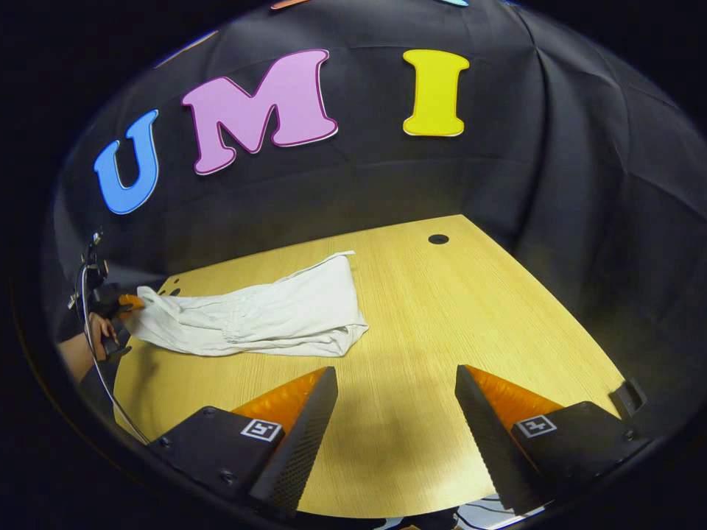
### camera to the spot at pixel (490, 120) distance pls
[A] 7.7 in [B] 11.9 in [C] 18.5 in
[C]

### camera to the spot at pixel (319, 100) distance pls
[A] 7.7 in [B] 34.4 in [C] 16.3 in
[C]

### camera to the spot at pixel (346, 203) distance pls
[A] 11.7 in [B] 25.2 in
[B]

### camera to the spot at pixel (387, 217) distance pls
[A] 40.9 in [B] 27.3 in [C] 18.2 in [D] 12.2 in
[B]

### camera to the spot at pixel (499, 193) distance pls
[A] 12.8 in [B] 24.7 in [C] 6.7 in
[B]

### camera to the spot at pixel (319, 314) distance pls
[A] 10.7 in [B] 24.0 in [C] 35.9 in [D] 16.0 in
[D]

